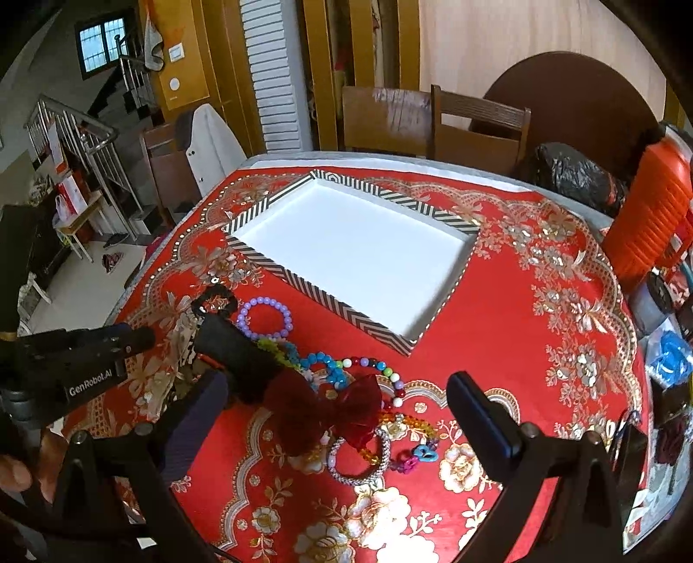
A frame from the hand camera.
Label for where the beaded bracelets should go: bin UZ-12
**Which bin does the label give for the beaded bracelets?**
The label says the beaded bracelets go in bin UZ-12.

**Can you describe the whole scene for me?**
A table with a red floral cloth holds an empty white tray with a striped rim and a pile of colorful beaded accessories with a dark red bow. Black gripper parts reach in from the bottom and left of the view. Wooden chairs stand around the table, and a staircase with a metal railing is visible in the background on the left.

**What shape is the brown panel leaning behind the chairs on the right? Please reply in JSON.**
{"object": "brown panel", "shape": "round"}

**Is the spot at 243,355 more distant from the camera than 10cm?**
yes

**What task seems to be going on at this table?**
Sorting or picking up accessories

